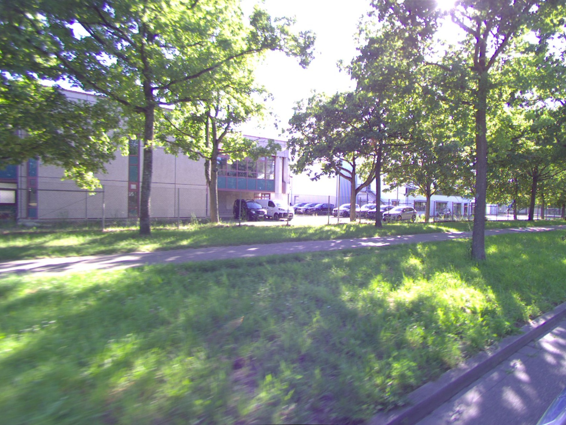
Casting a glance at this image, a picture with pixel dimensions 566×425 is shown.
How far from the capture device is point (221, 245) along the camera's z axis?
1008 centimetres

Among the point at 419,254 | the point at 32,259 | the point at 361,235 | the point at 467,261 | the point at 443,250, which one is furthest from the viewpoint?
the point at 361,235

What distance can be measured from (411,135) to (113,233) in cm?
1394

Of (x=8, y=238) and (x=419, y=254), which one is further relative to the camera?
(x=8, y=238)

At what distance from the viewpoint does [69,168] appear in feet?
54.5

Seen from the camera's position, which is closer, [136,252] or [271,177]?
[136,252]

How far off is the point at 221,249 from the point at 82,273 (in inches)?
158

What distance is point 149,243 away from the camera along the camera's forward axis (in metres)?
9.66

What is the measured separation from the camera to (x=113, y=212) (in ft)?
78.0

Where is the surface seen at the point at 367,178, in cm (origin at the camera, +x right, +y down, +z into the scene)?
(576, -223, 2371)

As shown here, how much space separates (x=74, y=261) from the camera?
745 cm

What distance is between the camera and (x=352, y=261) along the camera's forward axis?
804 centimetres

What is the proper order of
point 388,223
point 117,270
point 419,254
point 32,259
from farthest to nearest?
point 388,223 > point 419,254 > point 32,259 > point 117,270

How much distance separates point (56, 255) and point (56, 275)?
8.84 feet

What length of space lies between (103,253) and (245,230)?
21.0 ft

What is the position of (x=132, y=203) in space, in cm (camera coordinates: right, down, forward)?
(-1037, -63, 2470)

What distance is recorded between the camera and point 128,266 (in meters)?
6.53

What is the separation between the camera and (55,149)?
11.8m

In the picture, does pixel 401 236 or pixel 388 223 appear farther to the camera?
pixel 388 223

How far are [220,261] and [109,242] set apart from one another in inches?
177

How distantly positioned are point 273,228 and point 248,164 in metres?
21.5

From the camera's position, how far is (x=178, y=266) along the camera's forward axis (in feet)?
22.4

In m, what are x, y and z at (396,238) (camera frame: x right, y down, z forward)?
(4.43, 0.98, 13.51)
